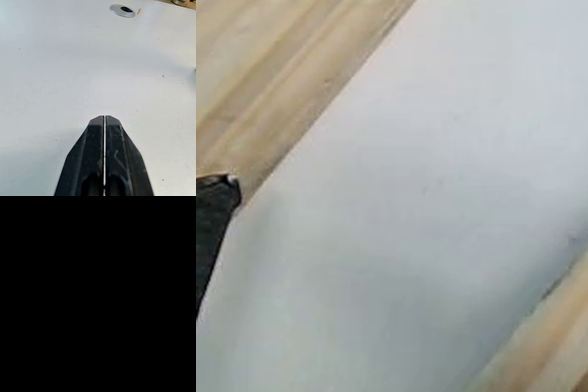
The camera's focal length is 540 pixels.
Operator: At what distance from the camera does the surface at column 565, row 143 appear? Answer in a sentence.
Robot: Seen from the camera, the surface at column 565, row 143 lies at a depth of 0.112 meters.
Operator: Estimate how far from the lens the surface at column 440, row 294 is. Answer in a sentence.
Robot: The surface at column 440, row 294 appears at a camera distance of 0.107 meters.
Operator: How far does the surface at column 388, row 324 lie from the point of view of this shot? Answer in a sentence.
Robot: The camera is separated from the surface at column 388, row 324 by 0.107 meters.
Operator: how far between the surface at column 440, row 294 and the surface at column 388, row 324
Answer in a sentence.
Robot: The distance separating the surface at column 440, row 294 and the surface at column 388, row 324 is roughly 0.011 meters.
